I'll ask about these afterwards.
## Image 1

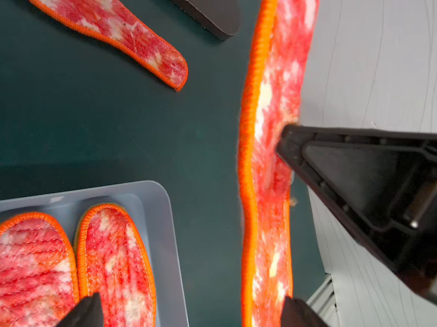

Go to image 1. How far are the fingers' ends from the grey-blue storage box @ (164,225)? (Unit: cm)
18.2
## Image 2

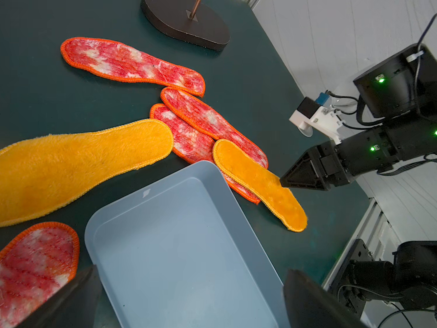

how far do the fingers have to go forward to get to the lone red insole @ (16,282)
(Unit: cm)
4.9
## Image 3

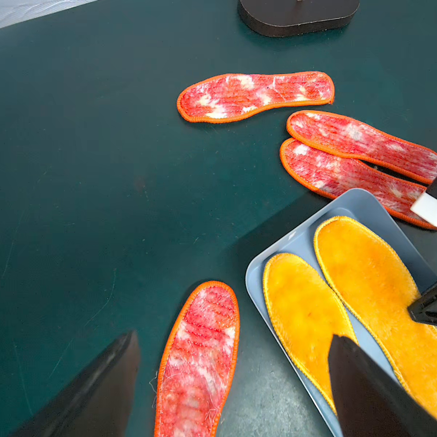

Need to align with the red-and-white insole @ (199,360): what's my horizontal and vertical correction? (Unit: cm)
3.6 left; 14.9 down
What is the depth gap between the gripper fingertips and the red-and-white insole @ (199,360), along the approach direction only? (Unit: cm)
9.5
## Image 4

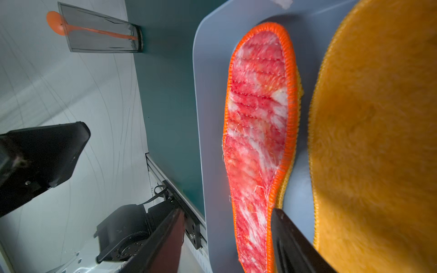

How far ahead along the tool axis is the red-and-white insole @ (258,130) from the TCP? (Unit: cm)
4.6
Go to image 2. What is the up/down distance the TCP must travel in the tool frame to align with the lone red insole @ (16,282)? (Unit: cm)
7.2 down
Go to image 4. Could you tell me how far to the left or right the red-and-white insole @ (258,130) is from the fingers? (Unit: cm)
2.6 right
